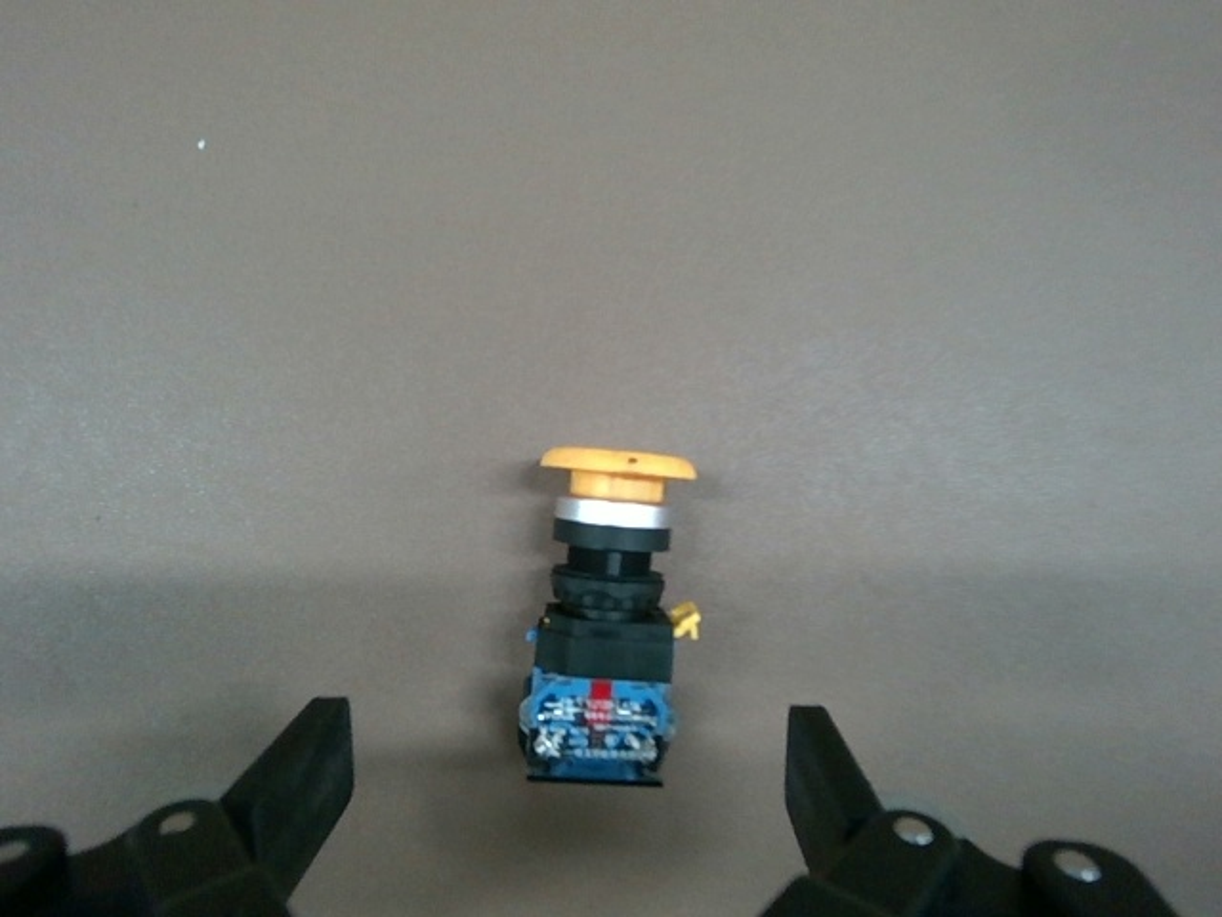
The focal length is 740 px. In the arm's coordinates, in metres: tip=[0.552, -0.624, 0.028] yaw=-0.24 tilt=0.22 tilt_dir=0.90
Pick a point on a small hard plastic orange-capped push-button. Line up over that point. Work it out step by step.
Small hard plastic orange-capped push-button: at (606, 621)
Where the gripper would land: (570, 746)
Error right in the picture ≈ 0.009 m
Error up in the picture ≈ 0.028 m
Picture right, in the arm's axes = (cos(yaw), sin(yaw)) = (cos(-0.24), sin(-0.24)) = (0.971, -0.238)
Picture up, in the arm's axes = (-sin(yaw), cos(yaw)) = (0.238, 0.971)
Move = error right × picture right + error up × picture up = 0.009 × (0.971, -0.238) + 0.028 × (0.238, 0.971) = (0.015, 0.025) m
Target = tip + move = (0.552, -0.624) + (0.015, 0.025) = (0.567, -0.599) m
Length of the move = √(0.015² + 0.025²) = 0.029 m
Lined up before the move (within 0.02 m)? 0.029 ≥ 0.02, so no
